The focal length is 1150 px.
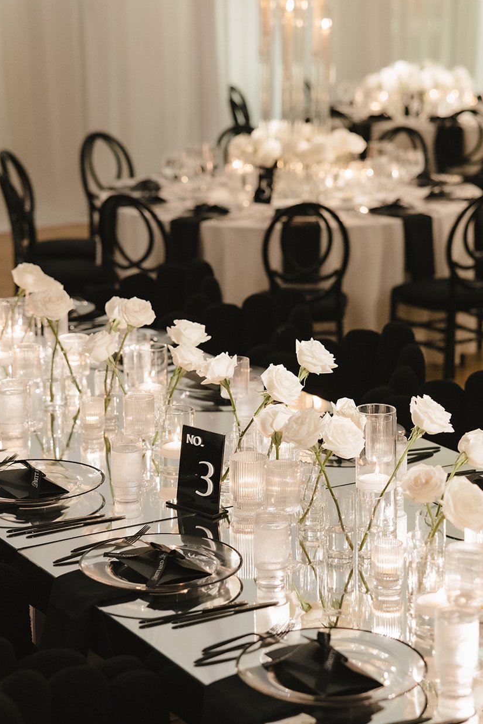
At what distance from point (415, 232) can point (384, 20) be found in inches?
307

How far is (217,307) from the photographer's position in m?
4.21

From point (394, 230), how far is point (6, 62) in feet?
20.3

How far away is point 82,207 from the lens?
38.3ft

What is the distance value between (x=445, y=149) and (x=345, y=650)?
8.45 metres

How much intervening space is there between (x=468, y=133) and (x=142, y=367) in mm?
7451

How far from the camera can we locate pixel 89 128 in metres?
11.5

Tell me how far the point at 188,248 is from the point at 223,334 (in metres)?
2.21

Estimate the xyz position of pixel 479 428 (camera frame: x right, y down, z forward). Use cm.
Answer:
(68, 19, 327)

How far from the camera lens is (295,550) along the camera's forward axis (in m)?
2.22

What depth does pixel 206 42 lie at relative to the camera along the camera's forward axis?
12016mm

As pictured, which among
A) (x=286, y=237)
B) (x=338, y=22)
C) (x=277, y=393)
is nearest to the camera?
(x=277, y=393)

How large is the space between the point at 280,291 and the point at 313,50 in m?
3.38

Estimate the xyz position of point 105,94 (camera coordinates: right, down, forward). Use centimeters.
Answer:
(-137, -269, 1149)

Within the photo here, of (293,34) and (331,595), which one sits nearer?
(331,595)

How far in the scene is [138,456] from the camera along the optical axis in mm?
2487

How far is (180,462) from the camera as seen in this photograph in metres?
2.48

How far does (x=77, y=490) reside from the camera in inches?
99.8

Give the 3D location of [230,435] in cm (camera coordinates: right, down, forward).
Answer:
(-3, 19, 293)

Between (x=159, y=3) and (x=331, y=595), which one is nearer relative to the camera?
(x=331, y=595)

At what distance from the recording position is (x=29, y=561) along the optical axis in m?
2.23

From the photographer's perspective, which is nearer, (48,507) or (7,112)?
(48,507)

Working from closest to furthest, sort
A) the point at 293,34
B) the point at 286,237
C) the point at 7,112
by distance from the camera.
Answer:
the point at 286,237 < the point at 293,34 < the point at 7,112
